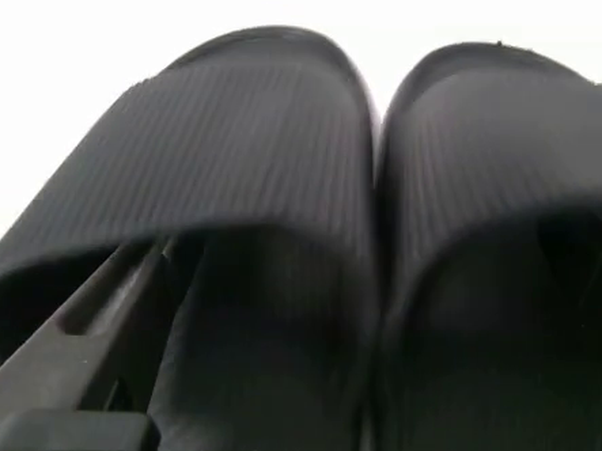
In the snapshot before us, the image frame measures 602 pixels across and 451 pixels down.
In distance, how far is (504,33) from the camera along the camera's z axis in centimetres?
13.7

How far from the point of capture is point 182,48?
0.173m

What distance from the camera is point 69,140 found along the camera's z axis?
0.709ft

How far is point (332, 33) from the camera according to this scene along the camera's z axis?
0.152m

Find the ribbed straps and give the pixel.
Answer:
(253,146)
